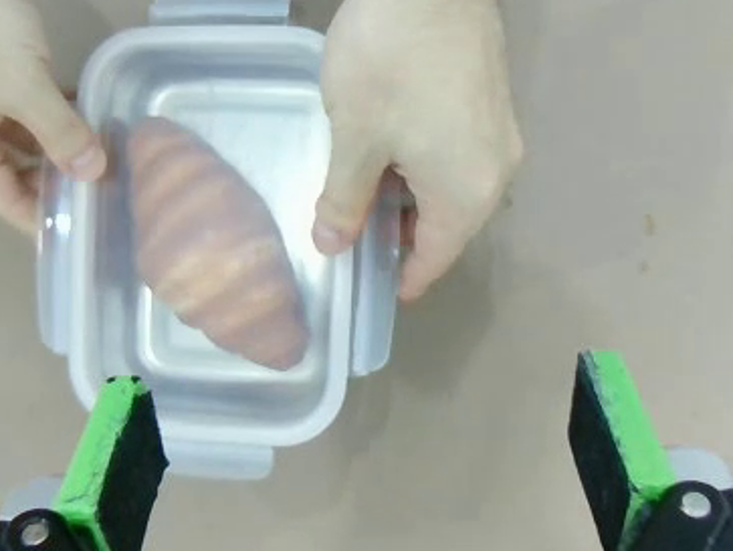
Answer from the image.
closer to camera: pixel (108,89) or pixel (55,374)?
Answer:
pixel (108,89)
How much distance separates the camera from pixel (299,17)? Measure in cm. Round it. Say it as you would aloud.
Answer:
thirty-eight centimetres
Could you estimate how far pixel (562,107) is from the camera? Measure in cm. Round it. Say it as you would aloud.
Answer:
thirty-eight centimetres
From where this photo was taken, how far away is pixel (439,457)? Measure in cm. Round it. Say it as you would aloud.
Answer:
forty centimetres
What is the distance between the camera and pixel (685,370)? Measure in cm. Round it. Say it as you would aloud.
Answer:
thirty-nine centimetres
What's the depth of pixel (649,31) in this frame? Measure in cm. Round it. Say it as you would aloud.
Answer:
thirty-seven centimetres
